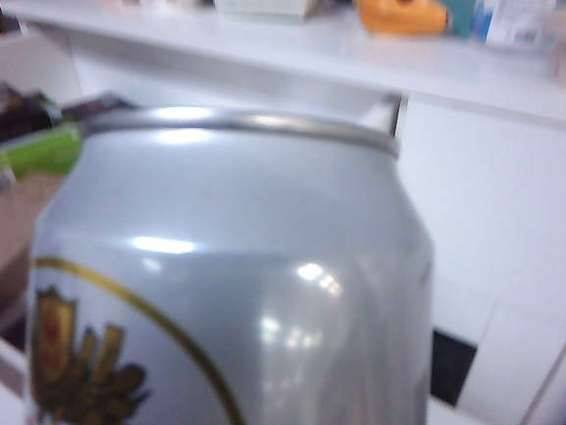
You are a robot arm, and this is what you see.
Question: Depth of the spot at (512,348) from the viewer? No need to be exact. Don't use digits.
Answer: forty-eight centimetres

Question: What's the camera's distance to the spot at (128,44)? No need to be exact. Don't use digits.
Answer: fifty-seven centimetres

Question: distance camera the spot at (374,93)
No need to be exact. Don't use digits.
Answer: forty-two centimetres

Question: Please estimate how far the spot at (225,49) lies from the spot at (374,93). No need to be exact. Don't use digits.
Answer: seventeen centimetres

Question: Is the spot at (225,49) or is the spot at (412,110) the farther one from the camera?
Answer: the spot at (225,49)

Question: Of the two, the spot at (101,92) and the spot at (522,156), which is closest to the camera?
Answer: the spot at (522,156)

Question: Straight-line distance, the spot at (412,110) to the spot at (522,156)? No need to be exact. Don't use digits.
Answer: ten centimetres

